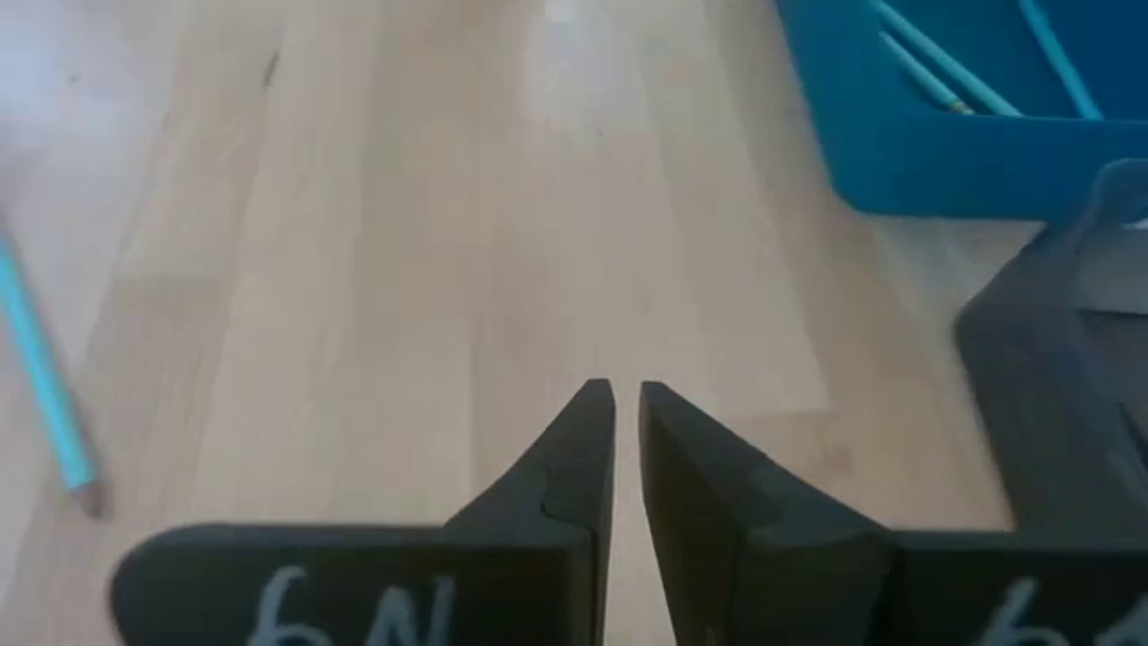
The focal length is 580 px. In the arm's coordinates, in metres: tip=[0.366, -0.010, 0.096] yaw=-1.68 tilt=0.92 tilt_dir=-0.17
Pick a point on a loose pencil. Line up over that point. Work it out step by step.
Loose pencil: pixel (43, 390)
Where the gripper would land: (580, 534)
Error right in the picture ≈ -0.185 m
Error up in the picture ≈ 0.041 m
Picture right, in the arm's axes = (cos(yaw), sin(yaw)) = (cos(-1.68), sin(-1.68)) = (-0.109, -0.994)
Picture up, in the arm's axes = (-sin(yaw), cos(yaw)) = (0.994, -0.109)
Move = error right × picture right + error up × picture up = -0.185 × (-0.109, -0.994) + 0.041 × (0.994, -0.109) = (0.061, 0.179) m
Target = tip + move = (0.366, -0.010) + (0.061, 0.179) = (0.427, 0.169) m
Length of the move = √(0.061² + 0.179²) = 0.189 m
Lined up before the move (within 0.02 m)? 0.189 ≥ 0.02, so no
